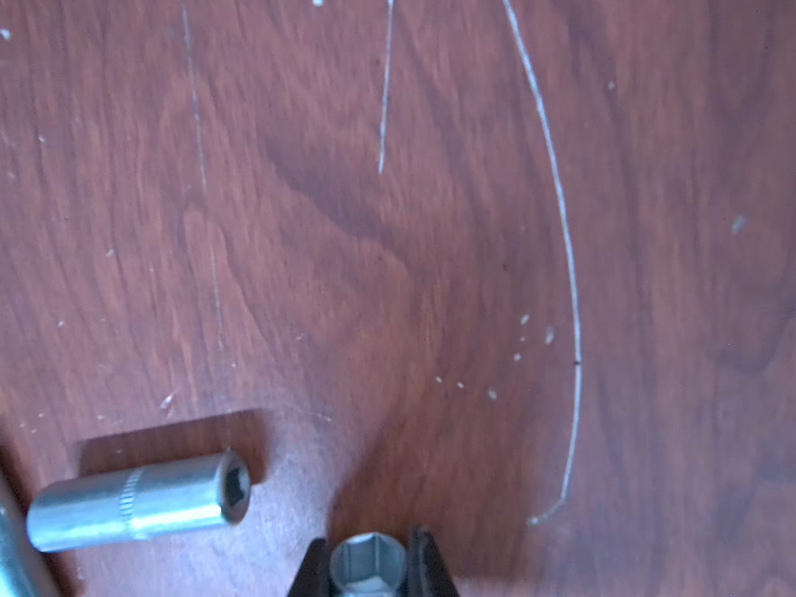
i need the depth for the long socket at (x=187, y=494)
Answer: 8.5 centimetres
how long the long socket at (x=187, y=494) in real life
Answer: 5.0 centimetres
